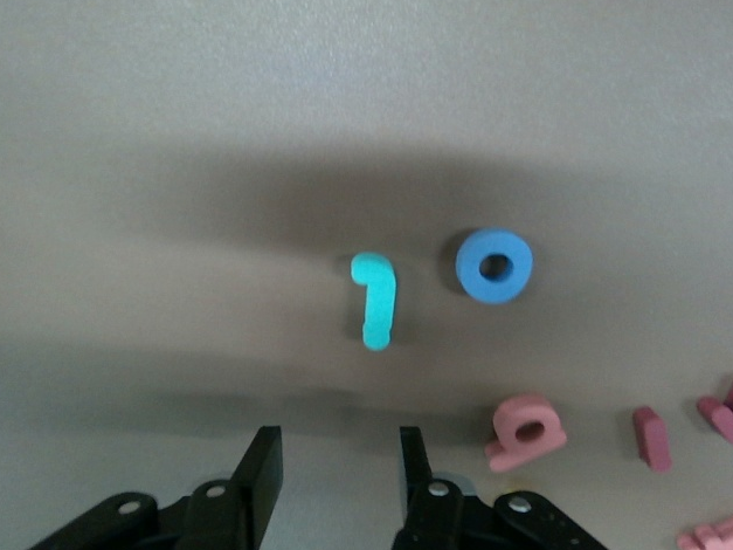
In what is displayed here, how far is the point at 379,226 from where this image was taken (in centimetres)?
15.2

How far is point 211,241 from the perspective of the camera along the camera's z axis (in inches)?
5.97

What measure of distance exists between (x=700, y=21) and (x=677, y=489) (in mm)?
186

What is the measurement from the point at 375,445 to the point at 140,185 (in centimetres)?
12.9

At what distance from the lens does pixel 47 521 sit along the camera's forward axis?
18.9 centimetres

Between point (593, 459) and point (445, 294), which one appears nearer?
point (445, 294)

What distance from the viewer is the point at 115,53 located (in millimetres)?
132

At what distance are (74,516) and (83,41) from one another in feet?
0.605

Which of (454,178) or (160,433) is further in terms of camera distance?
(160,433)

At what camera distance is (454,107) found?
14.0cm

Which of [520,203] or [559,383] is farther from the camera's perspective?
[559,383]

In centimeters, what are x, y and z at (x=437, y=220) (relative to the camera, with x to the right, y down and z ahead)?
(2.4, -1.8, 15.2)

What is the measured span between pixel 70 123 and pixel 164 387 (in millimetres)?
96

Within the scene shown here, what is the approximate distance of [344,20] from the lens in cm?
13.1

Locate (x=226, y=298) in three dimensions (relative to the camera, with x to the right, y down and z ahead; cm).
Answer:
(-4.9, 0.8, 15.9)

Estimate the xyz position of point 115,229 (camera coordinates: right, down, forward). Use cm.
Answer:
(-8.3, -1.5, 14.9)

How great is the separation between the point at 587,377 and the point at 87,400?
193 millimetres

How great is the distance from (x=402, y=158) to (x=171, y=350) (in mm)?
107

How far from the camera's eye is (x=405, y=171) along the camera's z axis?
0.480 feet

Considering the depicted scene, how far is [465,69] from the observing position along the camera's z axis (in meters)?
0.137

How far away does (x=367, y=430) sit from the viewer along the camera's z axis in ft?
0.591
